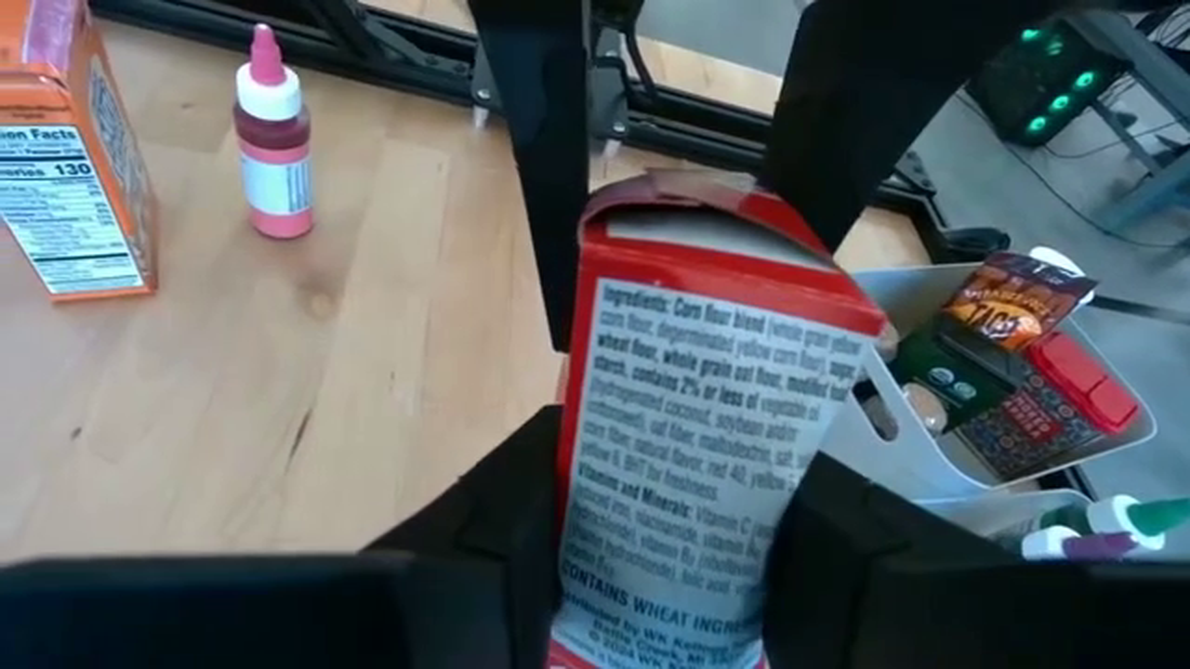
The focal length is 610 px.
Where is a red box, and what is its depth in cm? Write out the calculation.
Location: (729, 324)
Opposite edges: (566, 413), (820, 438)
Apparent span = sqrt((820 - 566)^2 + (438 - 413)^2) = 255 px
Physical span ≈ 3.2 cm
Depth = focal length * physical span / apparent span = 610 * 3.2 / 255 = 7.7 cm
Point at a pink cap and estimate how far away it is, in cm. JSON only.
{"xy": [266, 67], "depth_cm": 27.7}
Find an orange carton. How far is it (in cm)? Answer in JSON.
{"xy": [77, 194], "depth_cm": 24.6}
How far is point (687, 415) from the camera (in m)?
0.07
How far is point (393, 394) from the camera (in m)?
0.32
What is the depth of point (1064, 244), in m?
2.49
